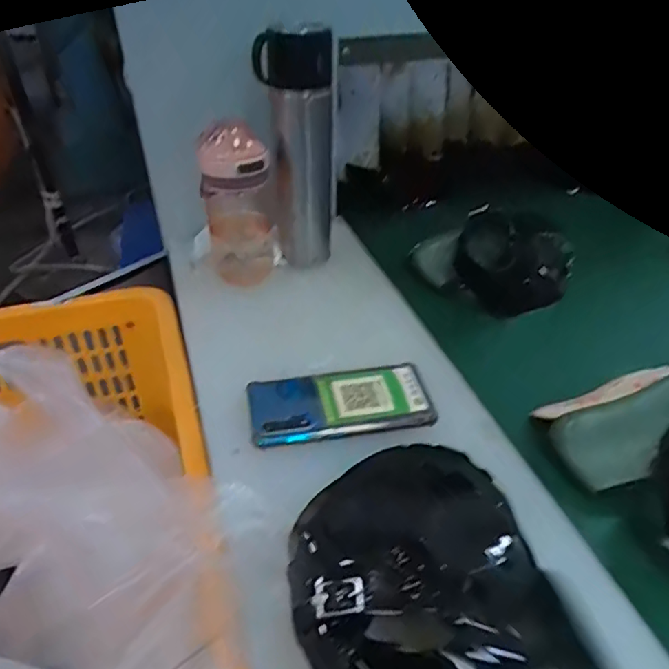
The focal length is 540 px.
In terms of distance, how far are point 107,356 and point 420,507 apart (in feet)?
1.584

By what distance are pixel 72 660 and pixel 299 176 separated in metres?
0.471

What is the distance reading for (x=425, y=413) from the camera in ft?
1.531

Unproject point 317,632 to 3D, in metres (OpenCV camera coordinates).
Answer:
(-0.008, 0.149, 0.272)

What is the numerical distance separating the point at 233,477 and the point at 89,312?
1.095 ft

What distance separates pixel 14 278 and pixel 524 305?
1.921 m

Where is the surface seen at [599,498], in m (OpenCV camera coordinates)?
(0.228, 0.141, 0.466)

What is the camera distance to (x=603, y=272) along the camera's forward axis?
0.776 metres

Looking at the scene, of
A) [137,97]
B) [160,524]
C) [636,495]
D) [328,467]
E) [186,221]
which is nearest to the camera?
[160,524]

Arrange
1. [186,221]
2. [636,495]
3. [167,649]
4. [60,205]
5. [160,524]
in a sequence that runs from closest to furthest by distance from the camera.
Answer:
1. [167,649]
2. [160,524]
3. [636,495]
4. [186,221]
5. [60,205]

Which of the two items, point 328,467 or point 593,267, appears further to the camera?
point 593,267

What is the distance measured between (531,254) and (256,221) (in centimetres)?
34.1

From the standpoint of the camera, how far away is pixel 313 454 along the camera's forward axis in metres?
0.430

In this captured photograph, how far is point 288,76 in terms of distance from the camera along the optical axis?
51.5 centimetres

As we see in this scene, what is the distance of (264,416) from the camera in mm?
454

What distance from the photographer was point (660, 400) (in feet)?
1.575

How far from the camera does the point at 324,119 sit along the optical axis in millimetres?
555

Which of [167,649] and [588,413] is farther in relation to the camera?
[588,413]

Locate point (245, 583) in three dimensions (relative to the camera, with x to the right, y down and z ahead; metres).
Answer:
(-0.057, 0.158, 0.344)

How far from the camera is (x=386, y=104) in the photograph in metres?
0.678

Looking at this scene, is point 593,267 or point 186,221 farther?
point 593,267

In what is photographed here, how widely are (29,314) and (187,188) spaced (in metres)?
0.236

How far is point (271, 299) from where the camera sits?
0.631 metres
